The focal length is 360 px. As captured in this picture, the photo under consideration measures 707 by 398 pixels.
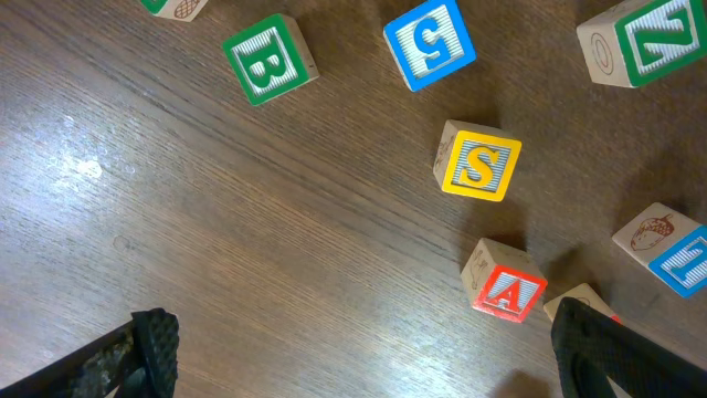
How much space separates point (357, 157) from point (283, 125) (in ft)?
0.144

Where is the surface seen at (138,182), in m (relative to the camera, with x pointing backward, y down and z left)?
(-0.215, -0.010, 0.130)

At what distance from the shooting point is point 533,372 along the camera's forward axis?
9.70 inches

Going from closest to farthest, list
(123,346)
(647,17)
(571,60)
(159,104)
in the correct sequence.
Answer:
1. (123,346)
2. (647,17)
3. (571,60)
4. (159,104)

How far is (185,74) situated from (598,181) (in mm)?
230

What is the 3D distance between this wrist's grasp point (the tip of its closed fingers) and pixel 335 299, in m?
0.144

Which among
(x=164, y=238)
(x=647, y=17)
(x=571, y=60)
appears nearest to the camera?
(x=647, y=17)

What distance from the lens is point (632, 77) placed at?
0.147m

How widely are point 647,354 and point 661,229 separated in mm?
162

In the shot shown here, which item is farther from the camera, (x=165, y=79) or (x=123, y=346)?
(x=165, y=79)

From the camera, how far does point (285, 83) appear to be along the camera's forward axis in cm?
15.8

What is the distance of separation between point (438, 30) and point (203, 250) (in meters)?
0.185

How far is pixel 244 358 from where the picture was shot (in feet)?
0.858

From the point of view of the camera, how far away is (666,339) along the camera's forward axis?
0.228 metres

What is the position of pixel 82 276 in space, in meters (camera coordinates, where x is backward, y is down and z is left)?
(-0.244, 0.053, 0.187)

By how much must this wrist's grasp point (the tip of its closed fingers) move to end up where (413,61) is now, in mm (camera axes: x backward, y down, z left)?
(-55, -92, -26)

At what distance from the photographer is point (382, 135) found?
193 millimetres

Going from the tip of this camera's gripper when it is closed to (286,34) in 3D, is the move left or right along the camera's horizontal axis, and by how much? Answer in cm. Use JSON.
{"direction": "left", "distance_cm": 2.8}

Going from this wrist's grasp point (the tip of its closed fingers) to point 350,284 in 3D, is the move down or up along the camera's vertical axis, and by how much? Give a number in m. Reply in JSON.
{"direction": "down", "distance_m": 0.021}

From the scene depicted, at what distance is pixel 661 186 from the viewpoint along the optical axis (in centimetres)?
19.2

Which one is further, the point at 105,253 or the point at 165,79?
the point at 105,253

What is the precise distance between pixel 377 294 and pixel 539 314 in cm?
10.5

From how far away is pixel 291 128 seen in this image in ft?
0.643

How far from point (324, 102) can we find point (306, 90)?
11 mm

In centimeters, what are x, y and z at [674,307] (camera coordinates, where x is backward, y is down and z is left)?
(-21.9, 6.7, -19.8)

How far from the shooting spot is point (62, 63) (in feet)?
0.629

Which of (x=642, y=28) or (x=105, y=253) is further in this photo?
(x=105, y=253)
